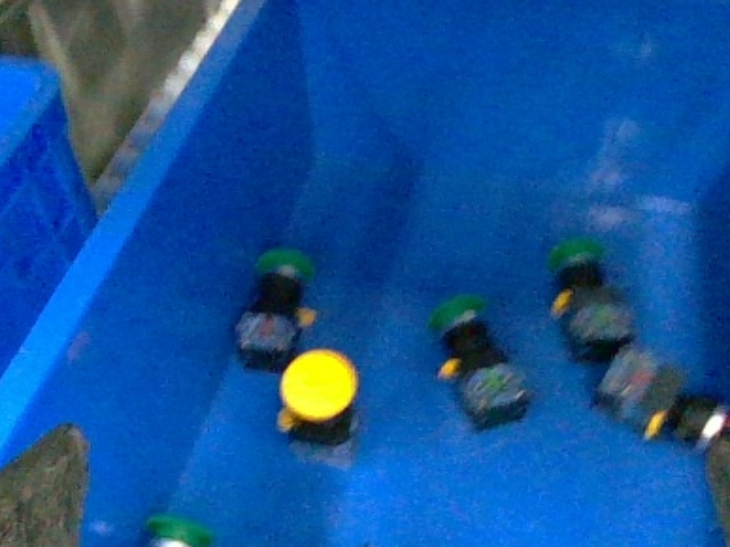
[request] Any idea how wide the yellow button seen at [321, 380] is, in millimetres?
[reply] 40 mm.
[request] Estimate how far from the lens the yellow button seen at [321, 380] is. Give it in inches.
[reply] 15.8 in.
